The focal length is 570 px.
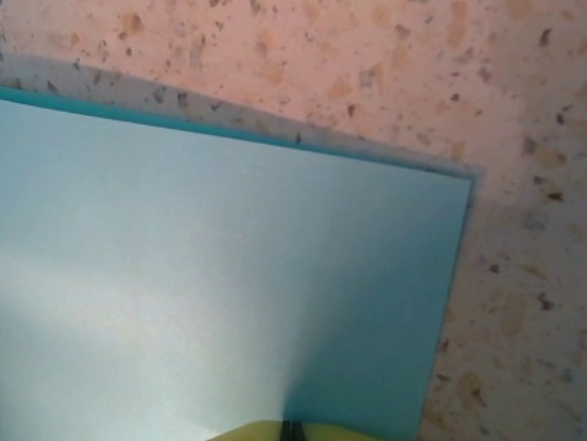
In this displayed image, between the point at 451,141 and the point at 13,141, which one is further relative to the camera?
the point at 13,141

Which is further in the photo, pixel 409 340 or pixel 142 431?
pixel 142 431

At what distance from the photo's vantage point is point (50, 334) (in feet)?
0.369

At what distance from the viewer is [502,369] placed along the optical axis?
0.074 meters

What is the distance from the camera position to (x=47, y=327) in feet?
0.368

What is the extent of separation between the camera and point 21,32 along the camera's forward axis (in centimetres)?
9.5

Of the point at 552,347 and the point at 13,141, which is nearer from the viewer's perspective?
the point at 552,347

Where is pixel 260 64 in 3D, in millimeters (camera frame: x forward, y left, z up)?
(78, 5, 21)

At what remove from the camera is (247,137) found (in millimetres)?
82

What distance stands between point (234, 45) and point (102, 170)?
32mm

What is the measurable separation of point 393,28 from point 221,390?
0.064 metres

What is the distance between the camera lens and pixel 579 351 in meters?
0.069

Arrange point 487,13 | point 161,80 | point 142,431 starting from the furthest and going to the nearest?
point 142,431 → point 161,80 → point 487,13

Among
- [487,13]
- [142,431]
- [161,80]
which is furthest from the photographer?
[142,431]

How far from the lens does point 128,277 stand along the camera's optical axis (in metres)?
0.099

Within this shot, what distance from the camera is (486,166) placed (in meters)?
0.068

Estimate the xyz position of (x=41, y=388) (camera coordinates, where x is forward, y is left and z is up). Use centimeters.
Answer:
(11.8, 5.4, -3.6)

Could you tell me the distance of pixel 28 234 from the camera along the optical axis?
0.107 m

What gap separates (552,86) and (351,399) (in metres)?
0.051

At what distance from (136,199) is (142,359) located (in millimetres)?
31

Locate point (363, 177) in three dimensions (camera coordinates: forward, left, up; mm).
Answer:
(75, -9, 6)

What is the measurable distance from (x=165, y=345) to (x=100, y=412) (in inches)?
1.05

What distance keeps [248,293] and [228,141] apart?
2.4cm
